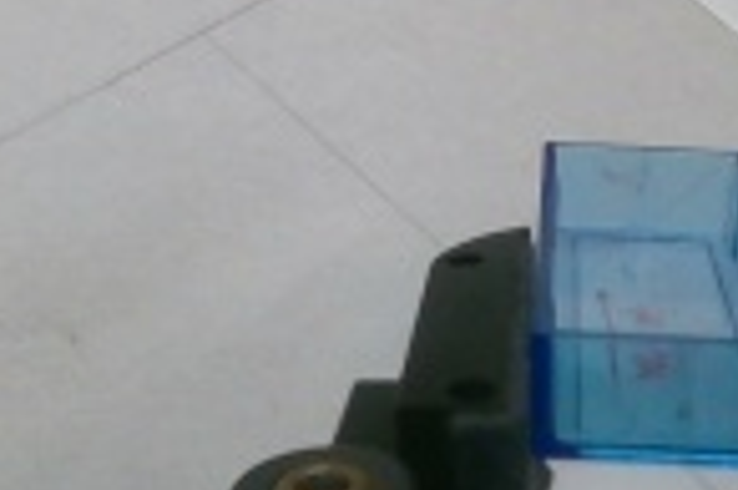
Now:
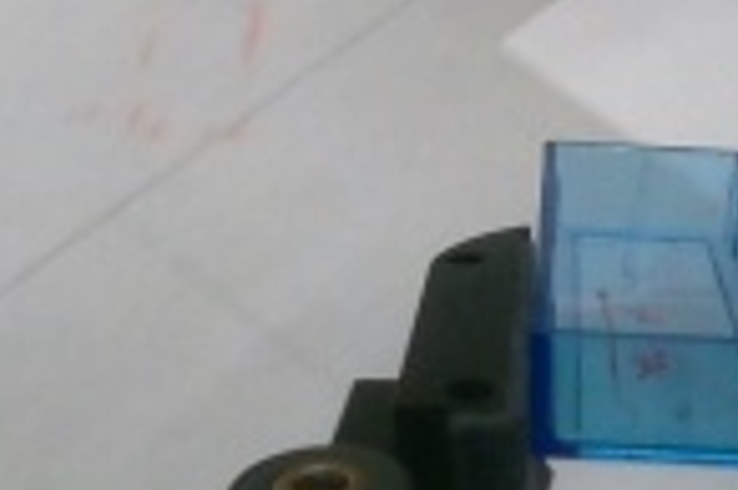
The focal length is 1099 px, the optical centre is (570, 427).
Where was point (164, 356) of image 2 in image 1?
[245, 175]
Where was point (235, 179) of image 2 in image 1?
[327, 14]
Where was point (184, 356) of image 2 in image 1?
[265, 177]
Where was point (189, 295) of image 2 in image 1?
[274, 120]
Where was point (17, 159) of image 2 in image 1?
out of view
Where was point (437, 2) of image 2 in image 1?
out of view
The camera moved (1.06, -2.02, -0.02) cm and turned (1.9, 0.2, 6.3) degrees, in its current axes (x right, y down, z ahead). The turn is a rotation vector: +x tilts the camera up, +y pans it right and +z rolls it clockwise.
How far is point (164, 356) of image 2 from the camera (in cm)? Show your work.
In image 1: (245, 175)
Lens distortion: small
With the camera's turn undone = (245, 175) rotated by (-1.9, -0.2, -6.3) degrees = (219, 250)
Parallax in y = 250 − 356 = -106 px
Pixels from centre = 250 − 427 = -177 px
Depth = (focal length × move down − pixels from centre × move ahead) ÷ parallax = (1099 × (-2.02) − (-177) × (-0.02)) ÷ (-106) = (-2219.98 − 3.54) ÷ (-106) = -2223.52 ÷ (-106) = 21.0 cm
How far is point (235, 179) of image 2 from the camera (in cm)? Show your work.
In image 1: (327, 14)
Lens distortion: small
With the camera's turn undone = (327, 14) rotated by (-1.9, -0.2, -6.3) degrees = (284, 84)
Parallax in y = 84 − 179 = -95 px
Pixels from centre = 84 − 427 = -343 px
Depth = (focal length × move down − pixels from centre × move ahead) ÷ parallax = (1099 × (-2.02) − (-343) × (-0.02)) ÷ (-95) = (-2219.98 − 6.86) ÷ (-95) = -2226.84 ÷ (-95) = 23.4 cm
